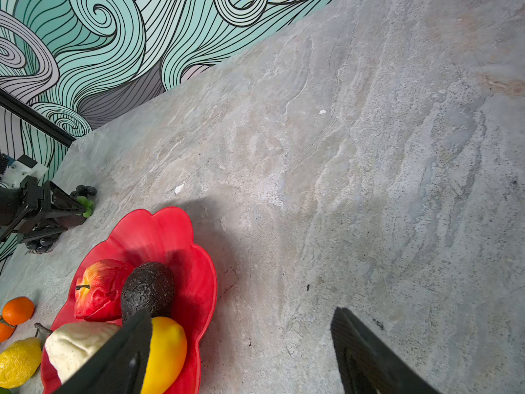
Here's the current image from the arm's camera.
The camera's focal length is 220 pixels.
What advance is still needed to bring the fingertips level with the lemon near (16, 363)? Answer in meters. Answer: Estimated 0.121 meters.
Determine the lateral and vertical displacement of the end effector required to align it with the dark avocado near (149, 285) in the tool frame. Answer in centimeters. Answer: The in-plane displacement from the gripper axis to the dark avocado near (149, 285) amounts to 9.5 centimeters to the left and 10.1 centimeters down.
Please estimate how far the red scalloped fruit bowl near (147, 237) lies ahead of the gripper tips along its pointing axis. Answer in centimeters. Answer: The red scalloped fruit bowl near (147, 237): 19.2 centimeters.
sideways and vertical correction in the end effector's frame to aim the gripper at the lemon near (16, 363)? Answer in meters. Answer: The sideways and vertical offset from the gripper's axis to the lemon near (16, 363) is 0.316 meters to the left and 0.254 meters down.
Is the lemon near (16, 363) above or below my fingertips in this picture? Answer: The lemon near (16, 363) appears below the fingertips in the picture.
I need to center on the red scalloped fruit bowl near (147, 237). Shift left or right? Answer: My answer: left.
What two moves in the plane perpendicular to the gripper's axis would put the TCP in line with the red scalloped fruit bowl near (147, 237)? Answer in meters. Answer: It's 0.127 meters to the left and 0.103 meters down in the gripper's frame.
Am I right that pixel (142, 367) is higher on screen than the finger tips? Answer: No.
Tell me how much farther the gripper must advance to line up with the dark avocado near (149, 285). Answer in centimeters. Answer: About 11.0 centimeters.
